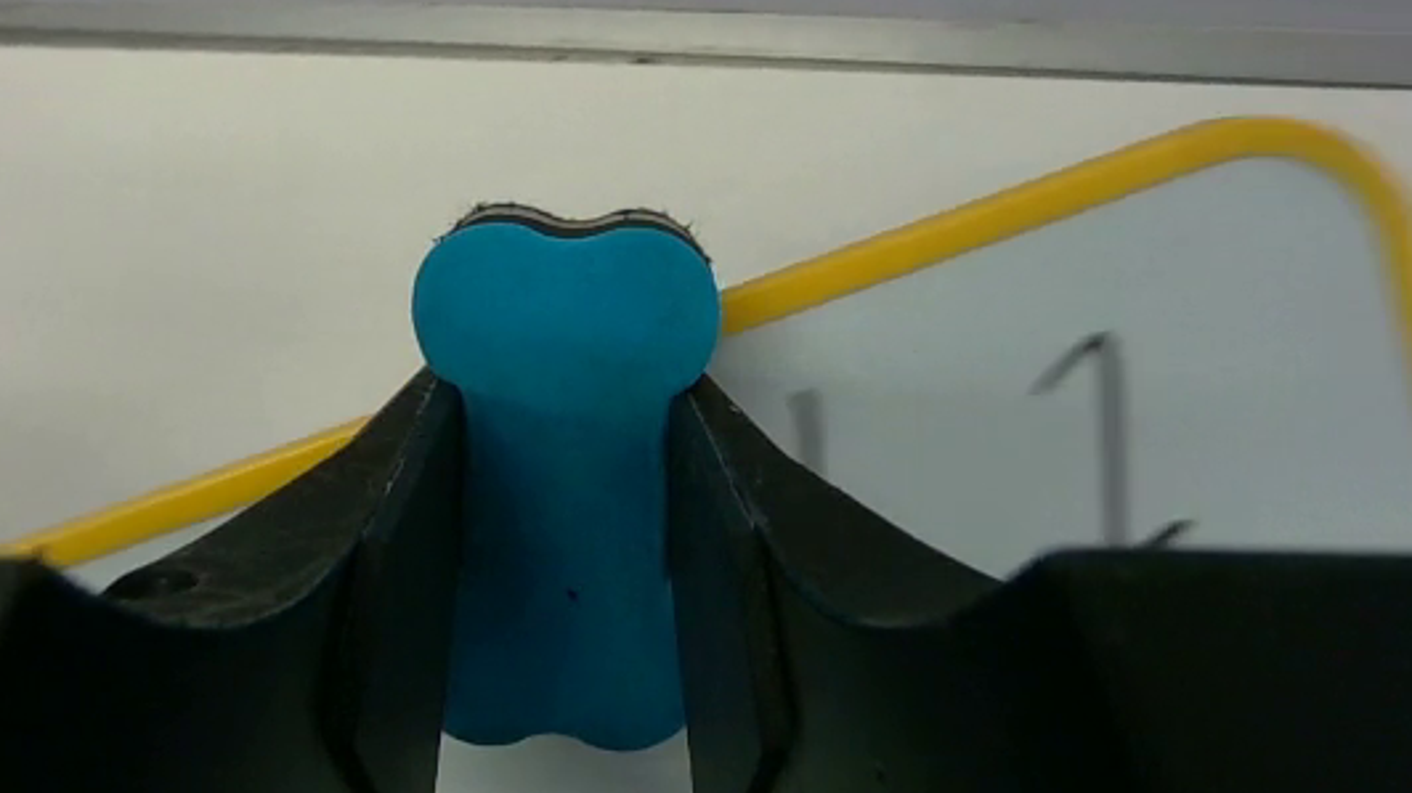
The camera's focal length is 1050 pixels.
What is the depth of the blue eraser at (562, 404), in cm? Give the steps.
True size ≈ 6.9 cm
Edge pixels: (549, 733), (570, 222)
Size in the image = √((570 - 549)² + (733 - 222)²) = 511 px
Distance from the camera = focal length × true size / size in the image = 1050 × 6.9 / 511 = 14.2 cm
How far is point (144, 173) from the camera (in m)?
0.43
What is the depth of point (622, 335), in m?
0.13
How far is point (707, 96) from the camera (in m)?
0.39
